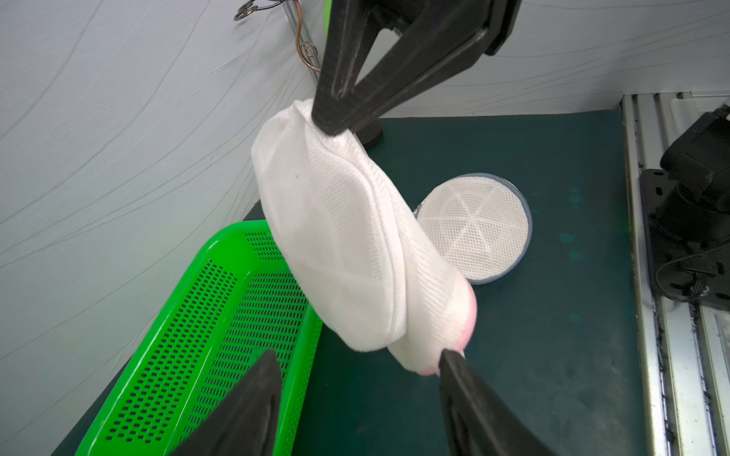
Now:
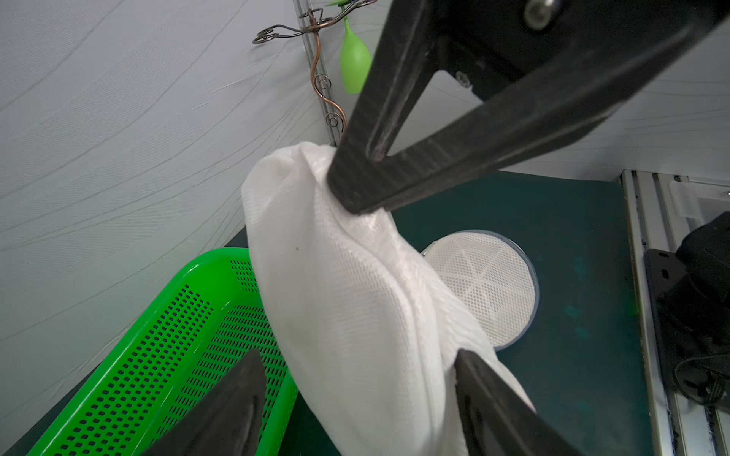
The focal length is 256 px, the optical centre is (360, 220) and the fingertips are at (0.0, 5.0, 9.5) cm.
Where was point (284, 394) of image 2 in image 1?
[305, 332]
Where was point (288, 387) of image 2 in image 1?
[308, 320]
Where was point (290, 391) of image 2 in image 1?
[311, 325]
